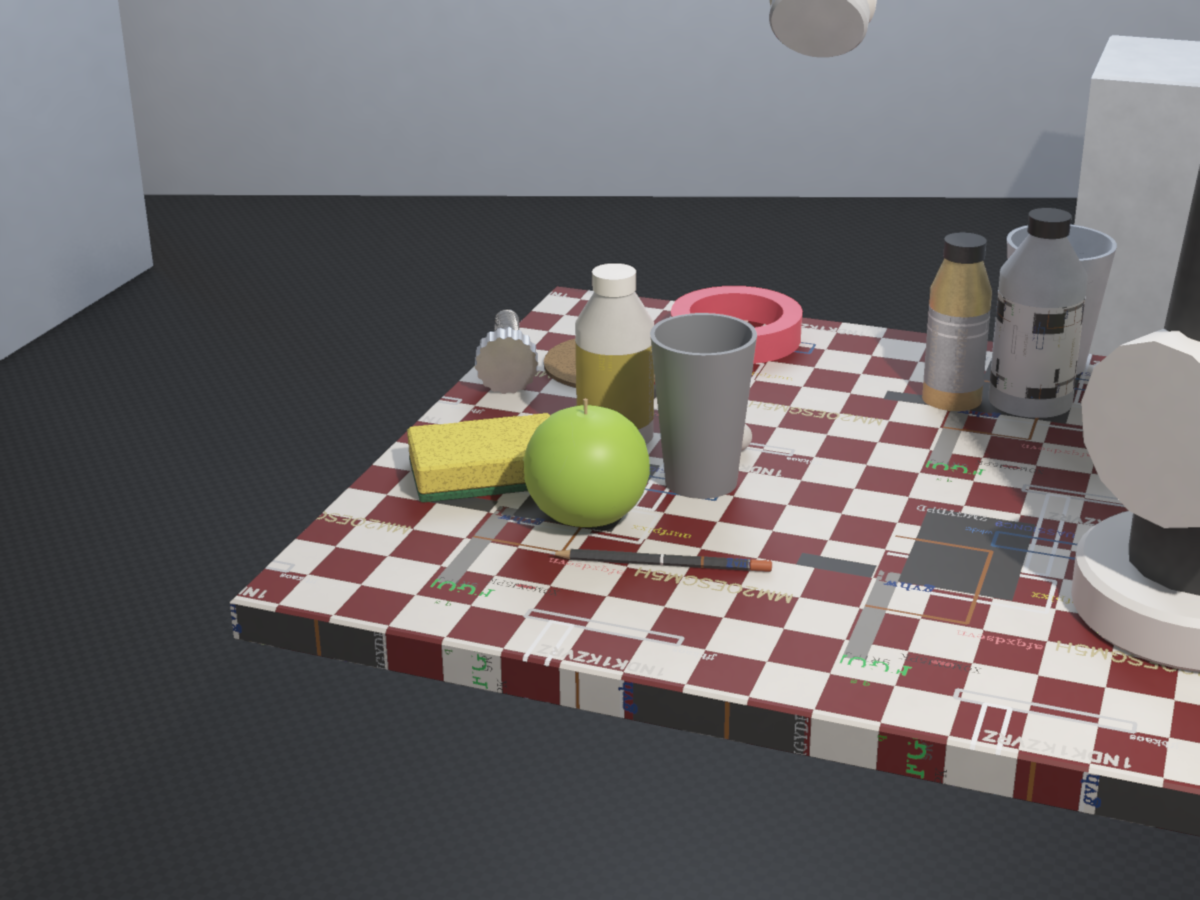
estimated depth of the pencil at [666, 560]: 113 centimetres
3D dist the bolt at [506, 356] to the pencil at [666, 560]: 29 centimetres
the spot at [686, 450] / the bottle at [616, 349] distance: 10 centimetres
range to the bottle at [616, 349]: 124 centimetres
the bolt at [506, 356] distance from viewpoint: 136 centimetres
the spot at [85, 351] distance to camera: 316 centimetres
